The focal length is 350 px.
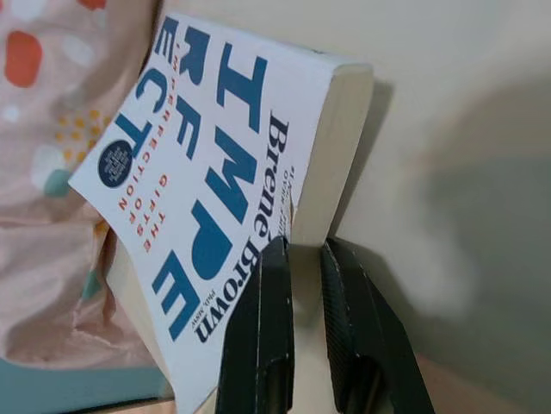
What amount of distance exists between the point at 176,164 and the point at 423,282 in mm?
124

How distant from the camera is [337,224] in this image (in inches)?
4.42

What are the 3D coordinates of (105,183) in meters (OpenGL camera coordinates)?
(-0.113, 0.014, -0.231)

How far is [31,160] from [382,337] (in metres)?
0.298

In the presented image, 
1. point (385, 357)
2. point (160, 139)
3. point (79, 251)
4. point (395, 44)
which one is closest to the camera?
point (385, 357)

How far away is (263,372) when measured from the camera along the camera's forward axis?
0.209 feet

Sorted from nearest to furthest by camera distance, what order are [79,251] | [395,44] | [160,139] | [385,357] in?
1. [385,357]
2. [395,44]
3. [160,139]
4. [79,251]

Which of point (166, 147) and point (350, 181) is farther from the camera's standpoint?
point (166, 147)

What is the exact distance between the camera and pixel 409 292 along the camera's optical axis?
9.2 cm

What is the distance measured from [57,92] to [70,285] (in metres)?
0.178

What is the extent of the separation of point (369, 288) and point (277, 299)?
0.021 m

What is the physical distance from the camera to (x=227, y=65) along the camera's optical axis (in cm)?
12.9

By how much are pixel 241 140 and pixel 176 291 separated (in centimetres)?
7.3

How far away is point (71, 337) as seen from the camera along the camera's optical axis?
1.147 ft

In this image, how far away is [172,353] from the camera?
14.5 centimetres

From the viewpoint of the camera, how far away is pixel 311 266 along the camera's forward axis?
0.334 feet

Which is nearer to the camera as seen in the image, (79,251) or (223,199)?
(223,199)

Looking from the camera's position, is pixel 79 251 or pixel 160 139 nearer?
pixel 160 139

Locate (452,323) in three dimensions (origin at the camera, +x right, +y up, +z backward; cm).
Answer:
(4.3, -2.8, -8.3)

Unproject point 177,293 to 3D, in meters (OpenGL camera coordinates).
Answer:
(-0.042, -0.038, -0.149)

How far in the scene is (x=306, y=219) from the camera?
0.094 m

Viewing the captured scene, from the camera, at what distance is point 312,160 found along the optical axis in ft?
0.284

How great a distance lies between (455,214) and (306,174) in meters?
0.037
